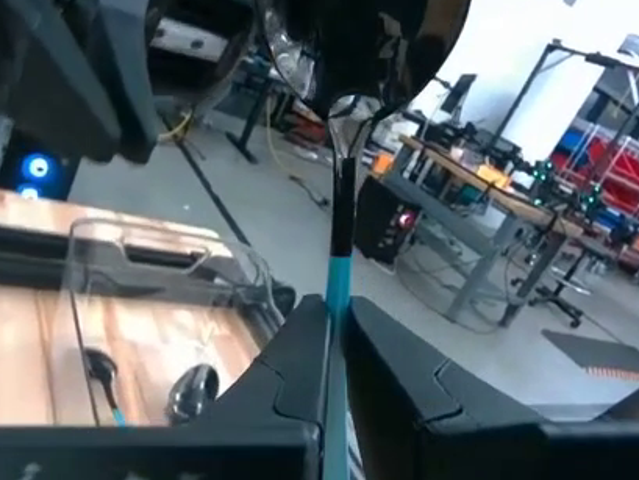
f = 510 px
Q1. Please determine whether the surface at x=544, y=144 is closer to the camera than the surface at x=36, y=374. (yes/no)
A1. No.

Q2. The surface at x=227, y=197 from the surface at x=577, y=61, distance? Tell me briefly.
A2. ~3.14 meters

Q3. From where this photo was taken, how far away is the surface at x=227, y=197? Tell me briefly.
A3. About 3.49 meters from the camera.

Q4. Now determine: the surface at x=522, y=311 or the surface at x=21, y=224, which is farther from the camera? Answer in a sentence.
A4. The surface at x=522, y=311 sits farther back.

